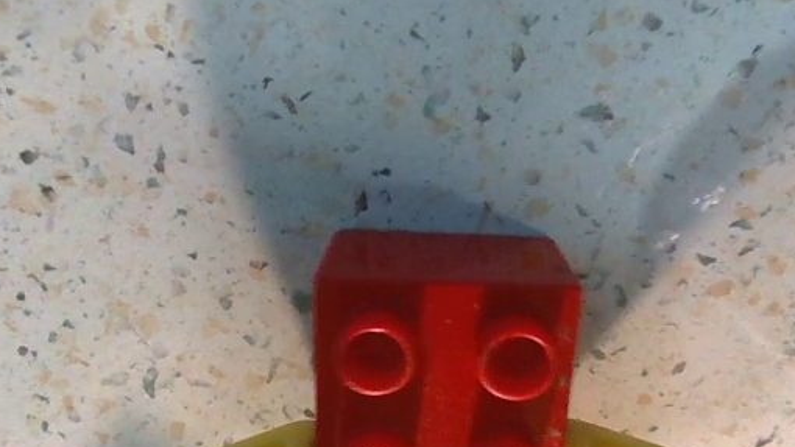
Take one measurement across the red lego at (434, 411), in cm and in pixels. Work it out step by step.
Actual size: about 3.2 cm
Opposite edges: (318, 411), (566, 411)
Size in pixels = 566 - 318 = 248 px
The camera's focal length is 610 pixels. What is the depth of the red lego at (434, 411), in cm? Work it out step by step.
Distance from the camera = focal length * actual size / size in pixels = 610 * 3.2 / 248 = 7.9 cm
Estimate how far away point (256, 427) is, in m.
0.098
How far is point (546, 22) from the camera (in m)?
0.080
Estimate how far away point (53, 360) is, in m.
0.095
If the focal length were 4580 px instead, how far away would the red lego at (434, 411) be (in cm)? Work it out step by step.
Distance from the camera = focal length * actual size / size in pixels = 4580 * 3.2 / 248 = 59.1 cm
